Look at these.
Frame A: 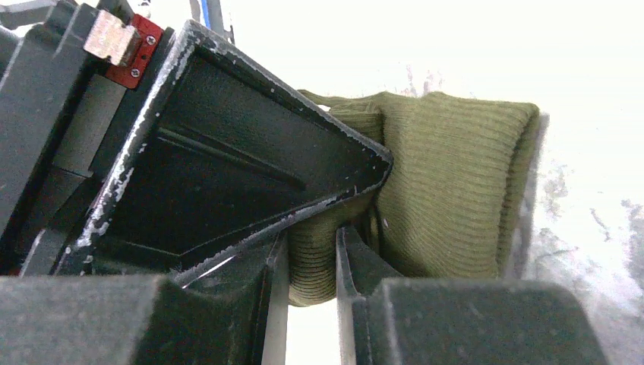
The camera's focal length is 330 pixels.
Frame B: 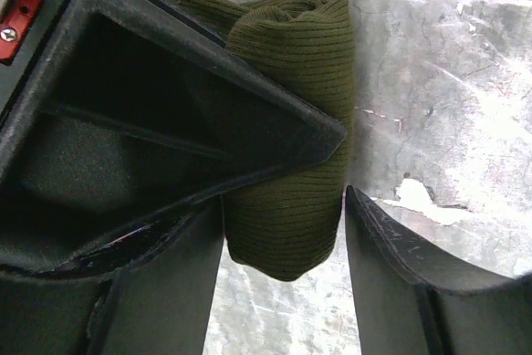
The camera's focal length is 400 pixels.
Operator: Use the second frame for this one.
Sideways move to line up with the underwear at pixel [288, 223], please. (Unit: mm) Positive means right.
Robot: 2
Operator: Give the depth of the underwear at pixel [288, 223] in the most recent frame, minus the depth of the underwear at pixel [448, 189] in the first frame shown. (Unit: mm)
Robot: 28
